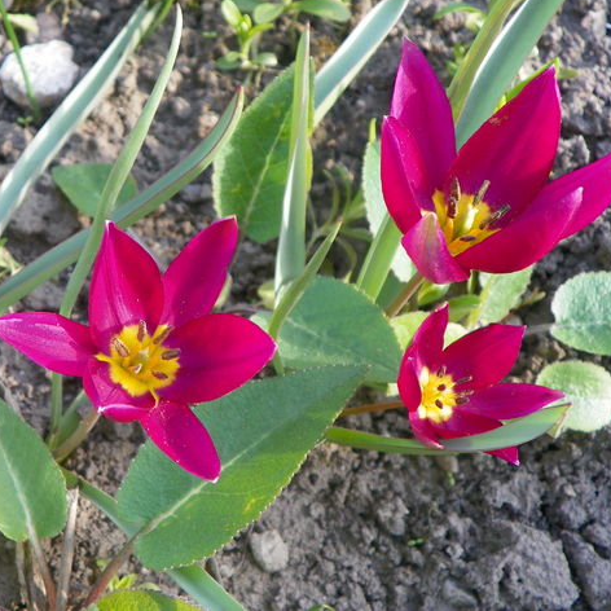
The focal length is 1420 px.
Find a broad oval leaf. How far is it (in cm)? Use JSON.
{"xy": [245, 458], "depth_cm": 30.6}
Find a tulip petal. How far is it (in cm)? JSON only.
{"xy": [514, 146], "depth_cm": 30.7}
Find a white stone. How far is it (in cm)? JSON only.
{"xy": [40, 73], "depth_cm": 40.8}
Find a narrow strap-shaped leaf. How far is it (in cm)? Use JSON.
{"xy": [70, 250], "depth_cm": 32.7}
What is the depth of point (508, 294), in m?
0.369
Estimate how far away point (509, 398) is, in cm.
31.3
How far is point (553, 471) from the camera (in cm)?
36.2
